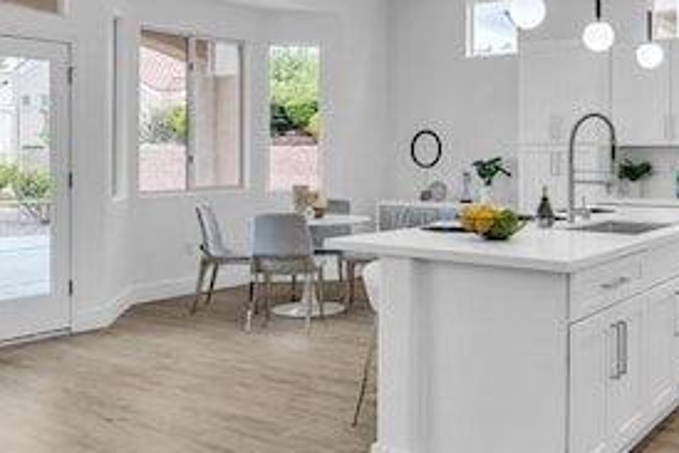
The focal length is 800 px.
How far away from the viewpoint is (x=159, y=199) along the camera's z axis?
23.9ft

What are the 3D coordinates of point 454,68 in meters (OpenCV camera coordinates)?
(1.19, -1.62, 7.94)

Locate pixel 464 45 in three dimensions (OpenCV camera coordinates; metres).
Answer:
(1.27, -1.83, 7.85)

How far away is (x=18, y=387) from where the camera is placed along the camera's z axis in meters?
4.56

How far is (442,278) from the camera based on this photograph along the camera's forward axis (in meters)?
2.84

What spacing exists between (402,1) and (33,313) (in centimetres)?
477

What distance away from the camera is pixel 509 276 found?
2.64m

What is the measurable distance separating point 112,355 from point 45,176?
135 cm

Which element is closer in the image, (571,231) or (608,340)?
(608,340)

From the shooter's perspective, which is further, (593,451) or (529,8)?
(529,8)

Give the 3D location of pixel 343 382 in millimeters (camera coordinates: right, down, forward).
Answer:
(42, 832, 4367)

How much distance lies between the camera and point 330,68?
802cm

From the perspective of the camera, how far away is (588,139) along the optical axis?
6.42m

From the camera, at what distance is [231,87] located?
25.8 feet

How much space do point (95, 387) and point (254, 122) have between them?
3.91 metres

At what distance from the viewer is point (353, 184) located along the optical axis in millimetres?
8188

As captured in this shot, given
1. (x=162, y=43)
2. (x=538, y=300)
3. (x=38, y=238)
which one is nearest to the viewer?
(x=538, y=300)

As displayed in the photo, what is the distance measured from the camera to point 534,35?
24.3ft

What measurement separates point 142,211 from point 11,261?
5.45 ft

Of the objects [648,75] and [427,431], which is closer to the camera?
[427,431]

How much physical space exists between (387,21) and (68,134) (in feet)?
12.7

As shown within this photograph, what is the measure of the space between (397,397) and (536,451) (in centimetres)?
55

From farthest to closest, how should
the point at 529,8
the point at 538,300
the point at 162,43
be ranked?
the point at 162,43 > the point at 529,8 > the point at 538,300
